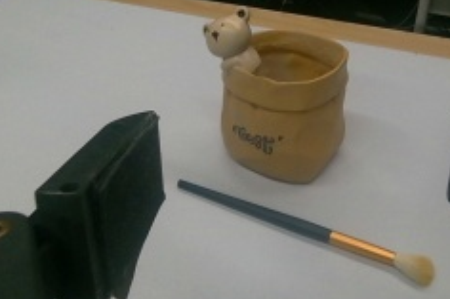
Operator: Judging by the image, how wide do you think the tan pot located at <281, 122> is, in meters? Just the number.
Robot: 0.07
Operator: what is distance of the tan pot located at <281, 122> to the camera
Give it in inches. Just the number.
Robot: 9
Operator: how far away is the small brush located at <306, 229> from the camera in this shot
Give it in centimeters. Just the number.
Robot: 23
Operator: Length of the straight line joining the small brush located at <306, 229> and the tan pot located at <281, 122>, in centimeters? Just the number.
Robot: 6
